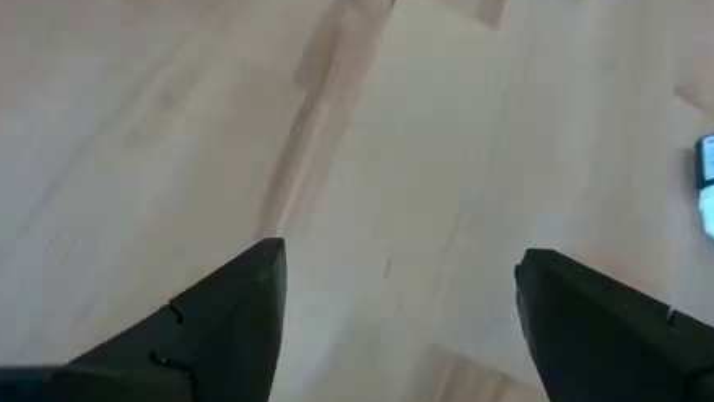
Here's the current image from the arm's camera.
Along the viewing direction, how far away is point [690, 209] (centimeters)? 21.1 cm
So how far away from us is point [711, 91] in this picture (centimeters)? 23.9 cm
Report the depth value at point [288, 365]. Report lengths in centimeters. 14.9 cm
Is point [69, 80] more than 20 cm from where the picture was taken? no
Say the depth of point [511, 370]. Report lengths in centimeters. 16.8 cm
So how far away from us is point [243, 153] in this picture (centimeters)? 16.5 cm
